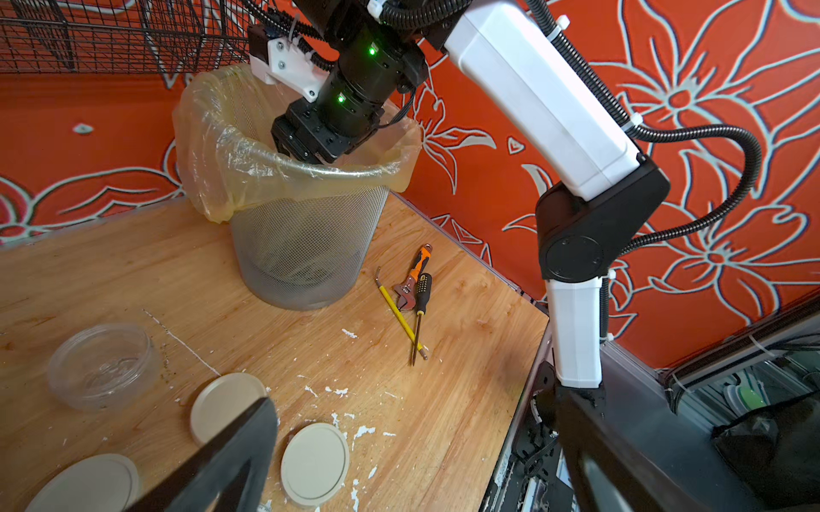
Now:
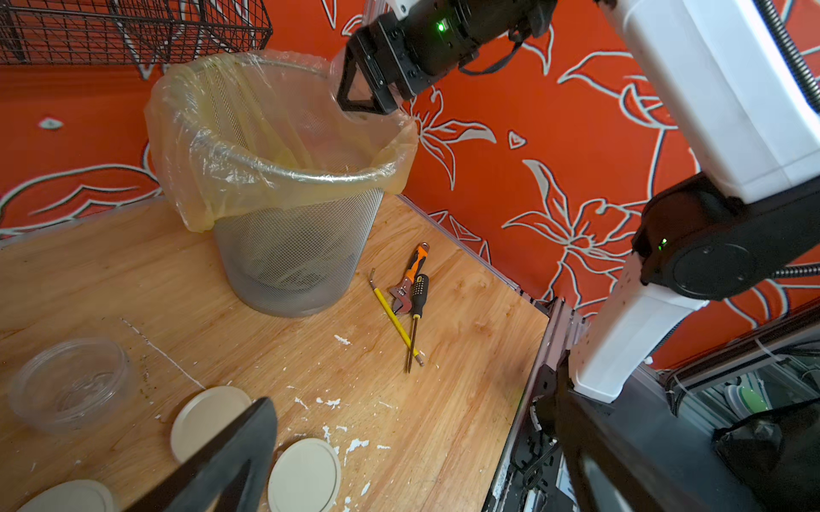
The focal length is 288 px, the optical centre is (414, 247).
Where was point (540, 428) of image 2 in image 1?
[540, 420]
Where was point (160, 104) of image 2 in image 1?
[190, 108]
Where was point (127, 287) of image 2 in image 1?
[148, 281]
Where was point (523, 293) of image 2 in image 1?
[523, 294]
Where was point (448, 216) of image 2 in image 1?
[450, 220]
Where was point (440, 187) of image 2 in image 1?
[443, 192]
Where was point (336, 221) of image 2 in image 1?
[346, 217]
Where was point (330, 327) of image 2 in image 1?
[338, 322]
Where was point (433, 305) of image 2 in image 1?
[436, 303]
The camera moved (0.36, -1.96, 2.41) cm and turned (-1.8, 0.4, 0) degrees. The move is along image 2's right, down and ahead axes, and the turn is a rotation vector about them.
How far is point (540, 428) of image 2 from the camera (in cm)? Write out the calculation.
Same point in image 1: (540, 420)
Lens distortion: small, but non-square pixels can throw off triangulation
Depth by eye: about 47.7 cm
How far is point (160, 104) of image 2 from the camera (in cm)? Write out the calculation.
Same point in image 1: (190, 108)
Lens distortion: small, but non-square pixels can throw off triangulation
Depth by eye: about 27.1 cm
